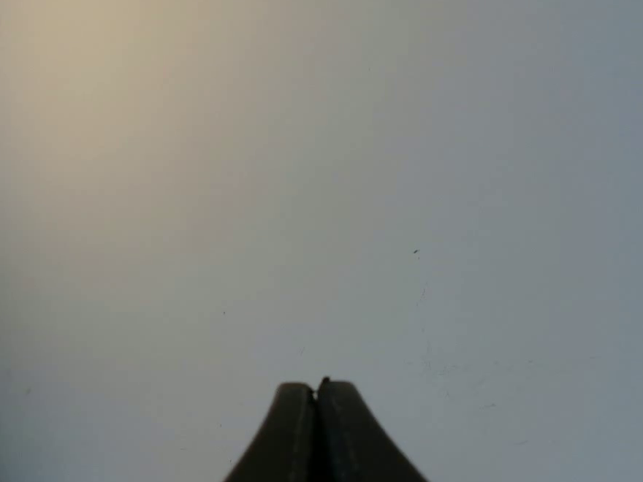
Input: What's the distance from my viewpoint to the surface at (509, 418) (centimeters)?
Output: around 27.0 centimeters
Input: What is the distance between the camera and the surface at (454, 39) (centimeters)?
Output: around 26.4 centimeters
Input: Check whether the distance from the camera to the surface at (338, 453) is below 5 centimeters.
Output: no
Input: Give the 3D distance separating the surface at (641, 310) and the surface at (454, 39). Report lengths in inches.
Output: around 4.9 inches
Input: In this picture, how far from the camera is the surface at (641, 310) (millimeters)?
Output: around 251 millimeters
